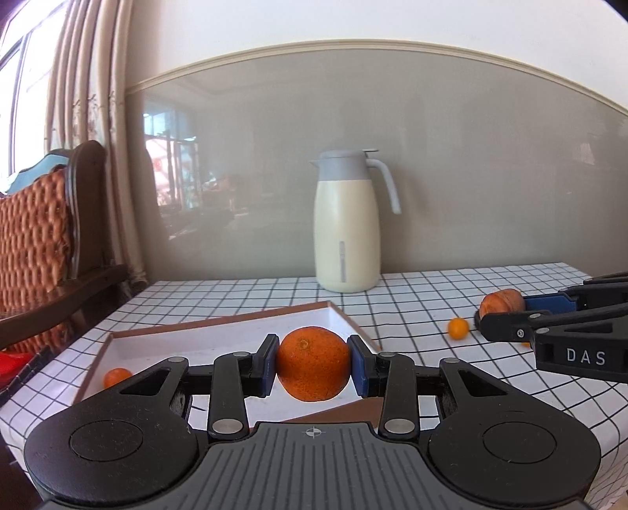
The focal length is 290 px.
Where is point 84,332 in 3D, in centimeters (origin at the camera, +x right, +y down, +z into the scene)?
(-53.2, 14.2, 51.7)

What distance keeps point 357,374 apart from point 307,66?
69.3 cm

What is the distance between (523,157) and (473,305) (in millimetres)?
464

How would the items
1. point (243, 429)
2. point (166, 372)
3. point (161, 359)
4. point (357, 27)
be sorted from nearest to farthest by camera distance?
point (243, 429), point (166, 372), point (161, 359), point (357, 27)

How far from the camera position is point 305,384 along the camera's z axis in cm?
12.0

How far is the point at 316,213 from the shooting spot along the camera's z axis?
22.03 inches

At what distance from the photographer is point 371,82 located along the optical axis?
572mm

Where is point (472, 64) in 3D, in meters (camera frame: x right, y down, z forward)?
(0.404, -0.526, 0.528)

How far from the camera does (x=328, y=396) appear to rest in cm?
12.3

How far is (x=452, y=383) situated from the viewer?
0.258 feet

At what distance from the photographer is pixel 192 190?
2.207 feet

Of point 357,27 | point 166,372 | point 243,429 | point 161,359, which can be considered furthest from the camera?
point 357,27

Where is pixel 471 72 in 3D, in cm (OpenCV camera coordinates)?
(39.7, -50.1, 53.6)

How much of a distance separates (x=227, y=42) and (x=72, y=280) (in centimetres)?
69.7

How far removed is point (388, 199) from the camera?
2.126ft

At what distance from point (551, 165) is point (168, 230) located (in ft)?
3.51

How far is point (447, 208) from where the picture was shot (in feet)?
2.11

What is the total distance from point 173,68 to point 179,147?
23.5cm

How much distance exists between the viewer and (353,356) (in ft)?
0.41

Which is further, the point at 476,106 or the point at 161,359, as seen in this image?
the point at 476,106

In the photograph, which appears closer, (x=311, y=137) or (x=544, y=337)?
(x=544, y=337)

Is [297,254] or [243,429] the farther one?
[297,254]

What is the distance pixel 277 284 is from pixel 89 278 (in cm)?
44.0
